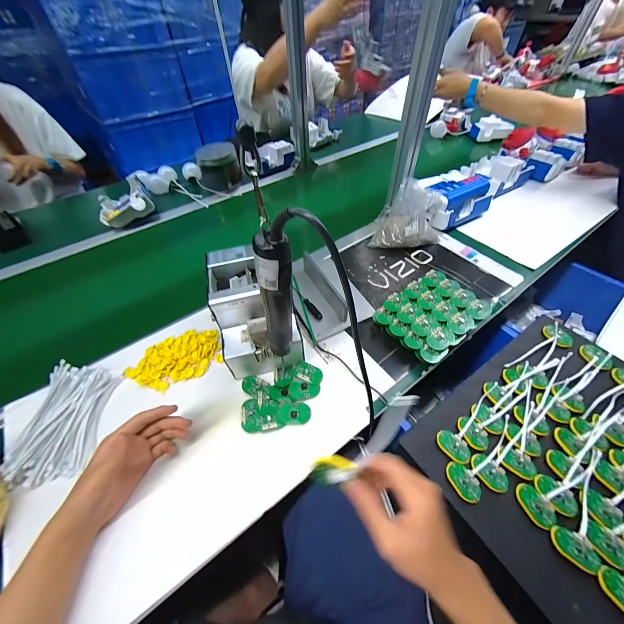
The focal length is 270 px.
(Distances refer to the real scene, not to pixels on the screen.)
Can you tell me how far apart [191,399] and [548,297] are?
1.175 metres

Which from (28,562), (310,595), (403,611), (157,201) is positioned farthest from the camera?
(157,201)

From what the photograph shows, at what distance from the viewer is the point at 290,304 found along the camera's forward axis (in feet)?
1.100

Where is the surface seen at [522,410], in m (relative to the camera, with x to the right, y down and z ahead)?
(0.375, 0.176, 0.479)

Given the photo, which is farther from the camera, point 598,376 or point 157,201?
point 157,201

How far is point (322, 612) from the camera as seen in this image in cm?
37.1

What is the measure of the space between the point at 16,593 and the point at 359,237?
787 mm

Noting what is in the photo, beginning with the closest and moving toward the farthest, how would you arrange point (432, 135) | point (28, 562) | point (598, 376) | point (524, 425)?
point (28, 562), point (524, 425), point (598, 376), point (432, 135)

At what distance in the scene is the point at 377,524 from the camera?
277 mm

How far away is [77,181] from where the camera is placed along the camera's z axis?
1.211 meters

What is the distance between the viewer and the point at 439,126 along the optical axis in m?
1.112

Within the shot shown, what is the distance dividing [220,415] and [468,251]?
2.173 feet

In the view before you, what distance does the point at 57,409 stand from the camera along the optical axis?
421 millimetres

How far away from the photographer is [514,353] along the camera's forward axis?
56.7 cm

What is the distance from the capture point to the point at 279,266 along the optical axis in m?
0.273

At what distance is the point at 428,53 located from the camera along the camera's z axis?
1.629ft

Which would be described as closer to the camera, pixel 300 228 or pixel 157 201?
pixel 157 201

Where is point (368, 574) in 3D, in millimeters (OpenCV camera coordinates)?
(79, 370, 379)

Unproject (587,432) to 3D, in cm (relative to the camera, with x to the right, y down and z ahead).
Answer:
(45.5, 20.0, 44.6)

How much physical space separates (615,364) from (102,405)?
3.128ft

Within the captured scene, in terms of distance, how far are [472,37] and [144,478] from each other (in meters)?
2.441

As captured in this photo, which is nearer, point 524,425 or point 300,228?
point 524,425

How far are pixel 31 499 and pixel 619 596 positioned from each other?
0.775m
